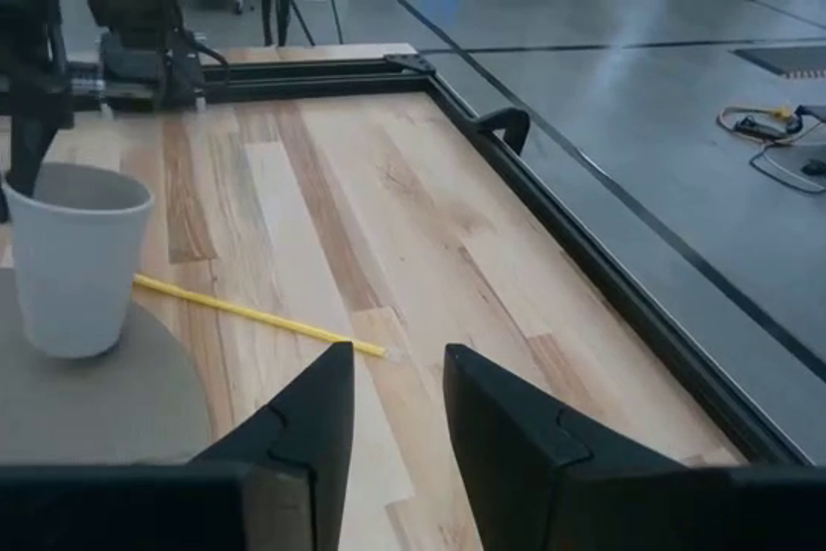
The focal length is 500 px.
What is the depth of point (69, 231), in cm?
27.2
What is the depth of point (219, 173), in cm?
51.0
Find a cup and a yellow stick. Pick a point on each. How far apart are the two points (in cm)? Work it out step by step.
Cup: pixel (81, 219), depth ≈ 26.9 cm
Yellow stick: pixel (251, 312), depth ≈ 37.9 cm
Difference across the image ≈ 9.1 cm
Depth difference = 37.9 − 26.9 = 11.0 cm
Straight-line distance = √(difference across the image² + depth difference²) = √(9.1² + 11.0²) = 14.3 cm
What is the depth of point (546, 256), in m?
0.46
